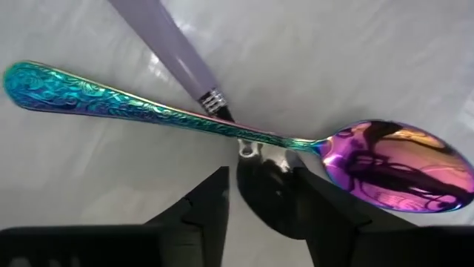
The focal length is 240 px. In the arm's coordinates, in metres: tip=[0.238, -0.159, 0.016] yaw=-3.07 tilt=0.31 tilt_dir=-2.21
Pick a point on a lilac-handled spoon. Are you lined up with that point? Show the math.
Lilac-handled spoon: at (167, 48)
Going straight down, the gripper lands at: (261, 177)
Offset right in the image ≈ -0.040 m
Offset up in the image ≈ 0.057 m
Image right, in the arm's axes = (cos(yaw), sin(yaw)) = (cos(-3.07), sin(-3.07)) = (-0.997, -0.072)
Image up, in the arm's axes = (-sin(yaw), cos(yaw)) = (0.072, -0.997)
Move = offset right × image right + offset up × image up = -0.040 × (-0.997, -0.072) + 0.057 × (0.072, -0.997) = (0.044, -0.054) m
Target = tip + move = (0.238, -0.159) + (0.044, -0.054) = (0.282, -0.213) m
Length of the move = √(0.044² + (-0.054)²) = 0.070 m
Lined up (within 0.02 m)? 0.070 ≥ 0.02, so no
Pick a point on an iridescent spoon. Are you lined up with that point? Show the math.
Iridescent spoon: at (221, 127)
Going straight down, the gripper lands at: (261, 177)
Offset right in the image ≈ -0.017 m
Offset up in the image ≈ 0.023 m
Image right, in the arm's axes = (cos(yaw), sin(yaw)) = (cos(-3.07), sin(-3.07)) = (-0.997, -0.072)
Image up, in the arm's axes = (-sin(yaw), cos(yaw)) = (0.072, -0.997)
Move = offset right × image right + offset up × image up = -0.017 × (-0.997, -0.072) + 0.023 × (0.072, -0.997) = (0.019, -0.022) m
Target = tip + move = (0.238, -0.159) + (0.019, -0.022) = (0.257, -0.181) m
Length of the move = √(0.019² + (-0.022)²) = 0.029 m
Lined up (within 0.02 m)? 0.029 ≥ 0.02, so no
